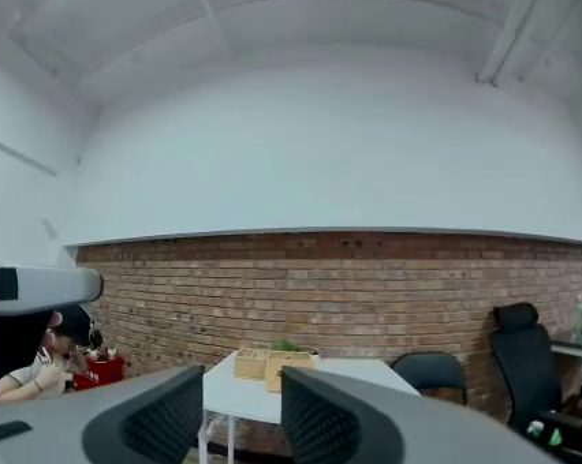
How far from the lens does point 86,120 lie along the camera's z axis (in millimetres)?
1536

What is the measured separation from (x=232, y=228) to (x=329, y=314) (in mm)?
694

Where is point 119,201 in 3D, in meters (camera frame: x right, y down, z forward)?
(-1.262, -0.284, 1.227)

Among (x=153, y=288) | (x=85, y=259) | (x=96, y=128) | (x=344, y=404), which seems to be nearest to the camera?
(x=344, y=404)

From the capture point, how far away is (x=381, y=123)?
122.4 cm

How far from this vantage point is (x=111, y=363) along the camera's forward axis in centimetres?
90.0

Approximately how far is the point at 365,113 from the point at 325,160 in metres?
0.45

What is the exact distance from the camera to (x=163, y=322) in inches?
42.46

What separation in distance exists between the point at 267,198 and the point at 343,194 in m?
0.40

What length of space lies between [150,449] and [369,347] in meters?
1.18

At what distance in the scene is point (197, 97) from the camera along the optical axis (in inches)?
56.88

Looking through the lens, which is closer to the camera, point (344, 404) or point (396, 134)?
point (344, 404)

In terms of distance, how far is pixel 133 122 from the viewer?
4.868ft

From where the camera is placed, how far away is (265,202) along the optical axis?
3.648ft

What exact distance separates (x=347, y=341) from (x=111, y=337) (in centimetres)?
168.5

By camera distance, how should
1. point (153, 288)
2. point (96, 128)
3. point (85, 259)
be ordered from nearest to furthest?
point (153, 288), point (85, 259), point (96, 128)

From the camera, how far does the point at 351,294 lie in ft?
3.54

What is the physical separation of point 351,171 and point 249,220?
2.002 ft

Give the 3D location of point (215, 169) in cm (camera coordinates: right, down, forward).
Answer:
(-45.0, -39.5, 120.6)

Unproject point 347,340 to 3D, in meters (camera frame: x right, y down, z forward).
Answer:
(0.318, 0.554, 1.002)

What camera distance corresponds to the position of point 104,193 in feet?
4.18

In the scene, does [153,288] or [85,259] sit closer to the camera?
[153,288]

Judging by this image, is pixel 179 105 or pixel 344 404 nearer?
pixel 344 404
